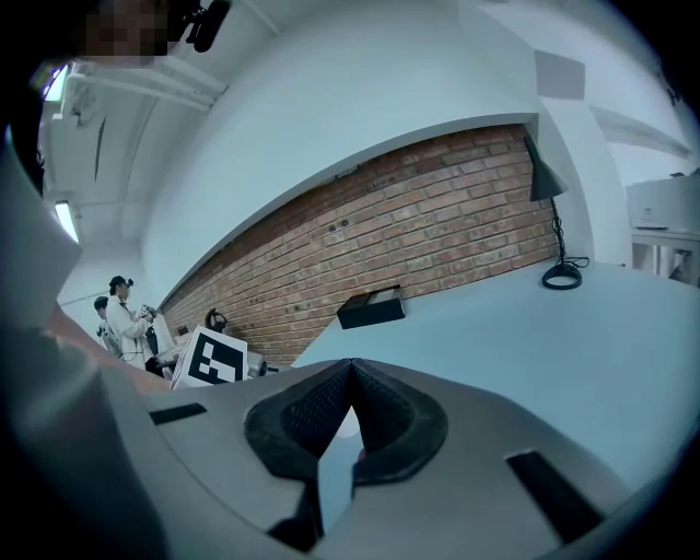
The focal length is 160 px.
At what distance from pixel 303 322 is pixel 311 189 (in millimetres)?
773

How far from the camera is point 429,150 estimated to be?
0.593 m

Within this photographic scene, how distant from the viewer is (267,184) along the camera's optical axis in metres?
0.721

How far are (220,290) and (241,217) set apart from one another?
2.660 ft

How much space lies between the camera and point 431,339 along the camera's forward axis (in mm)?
398

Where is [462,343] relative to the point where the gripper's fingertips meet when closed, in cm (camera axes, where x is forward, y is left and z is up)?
(22.3, -26.8, -9.9)

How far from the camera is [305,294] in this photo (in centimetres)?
94.2

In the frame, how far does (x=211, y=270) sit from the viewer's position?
1233 mm

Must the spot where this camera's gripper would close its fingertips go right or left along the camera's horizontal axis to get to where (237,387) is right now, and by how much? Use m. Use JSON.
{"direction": "left", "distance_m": 0.040}

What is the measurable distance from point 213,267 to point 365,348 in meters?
1.491

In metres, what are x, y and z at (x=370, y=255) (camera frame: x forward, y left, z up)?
(0.781, -0.093, 0.115)

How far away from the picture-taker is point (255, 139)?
2.275ft

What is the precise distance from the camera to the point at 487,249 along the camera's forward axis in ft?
1.986

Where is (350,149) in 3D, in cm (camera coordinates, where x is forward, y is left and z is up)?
(57.2, 0.2, 53.3)

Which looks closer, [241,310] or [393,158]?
[393,158]

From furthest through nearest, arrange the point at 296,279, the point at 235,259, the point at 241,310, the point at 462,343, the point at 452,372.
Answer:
the point at 241,310 → the point at 235,259 → the point at 296,279 → the point at 462,343 → the point at 452,372

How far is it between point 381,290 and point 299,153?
75.3 centimetres

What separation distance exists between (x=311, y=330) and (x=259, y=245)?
644 mm

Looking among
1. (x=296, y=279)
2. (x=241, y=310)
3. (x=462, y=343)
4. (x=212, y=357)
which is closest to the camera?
(x=212, y=357)

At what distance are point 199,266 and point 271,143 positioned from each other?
4.126ft

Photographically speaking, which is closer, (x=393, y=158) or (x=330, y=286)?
(x=393, y=158)

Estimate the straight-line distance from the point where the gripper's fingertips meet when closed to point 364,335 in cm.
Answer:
47.7

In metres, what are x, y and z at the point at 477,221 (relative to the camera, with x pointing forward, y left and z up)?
(0.597, -0.554, 0.254)

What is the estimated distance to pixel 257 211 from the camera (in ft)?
2.556

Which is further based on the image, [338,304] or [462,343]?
[338,304]

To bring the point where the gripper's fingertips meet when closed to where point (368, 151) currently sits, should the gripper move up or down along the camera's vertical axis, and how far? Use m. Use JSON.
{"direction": "up", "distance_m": 0.579}

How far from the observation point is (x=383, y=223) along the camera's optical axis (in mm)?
732
